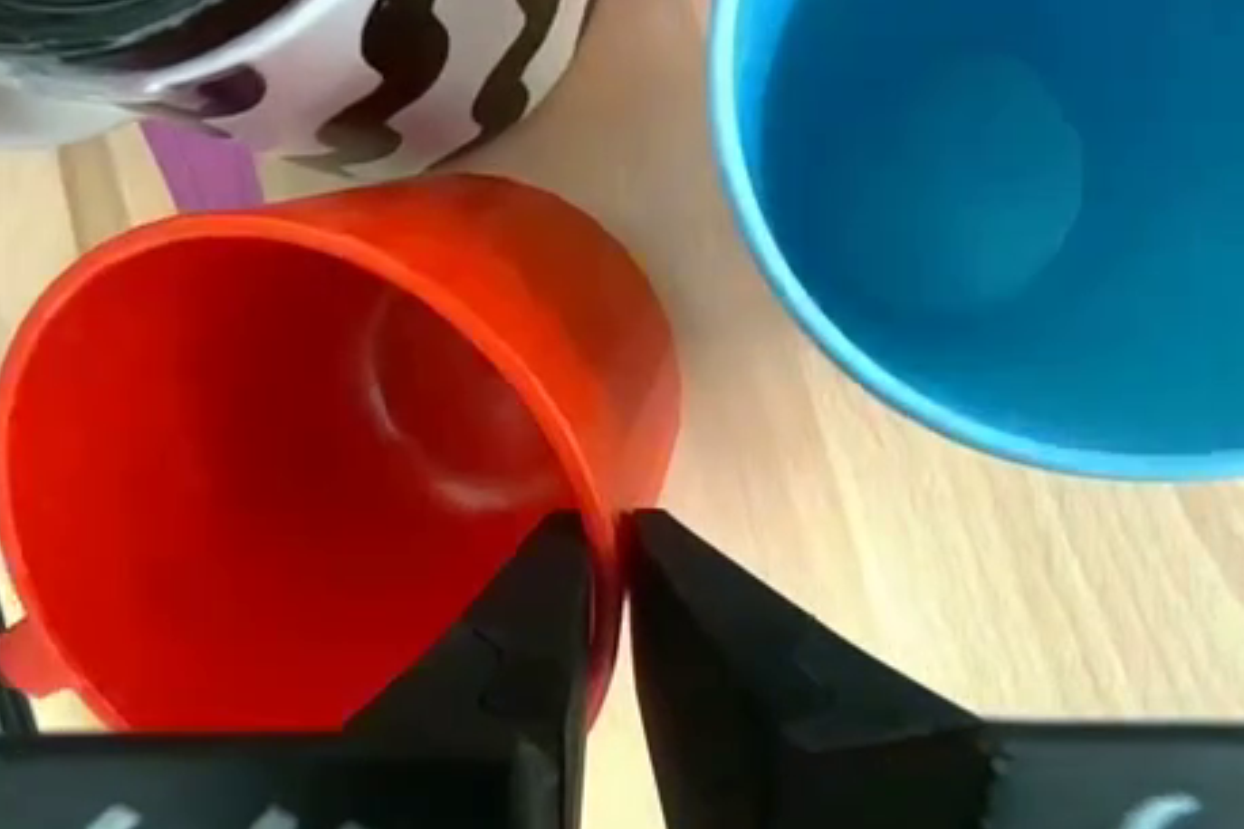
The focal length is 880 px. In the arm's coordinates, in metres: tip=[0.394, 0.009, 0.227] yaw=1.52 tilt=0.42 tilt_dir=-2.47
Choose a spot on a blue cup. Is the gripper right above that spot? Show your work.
Blue cup: at (1033, 178)
Spot straight below the gripper: (693, 462)
Error right in the image ~ 0.064 m
Error up in the image ~ 0.057 m
Image right, in the arm's axes = (cos(yaw), sin(yaw)) = (cos(1.52), sin(1.52)) = (0.051, 0.999)
Image up, in the arm's axes = (-sin(yaw), cos(yaw)) = (-0.999, 0.051)
Move = error right * image right + error up * image up = 0.064 * (0.051, 0.999) + 0.057 * (-0.999, 0.051) = (-0.054, 0.067) m
New position = tip + move = (0.394, 0.009) + (-0.054, 0.067) = (0.340, 0.076) m
Length of the move = sqrt((-0.054)**2 + 0.067**2) = 0.086 m
Lined up (within 0.02 m)? 0.086 >= 0.02, so no
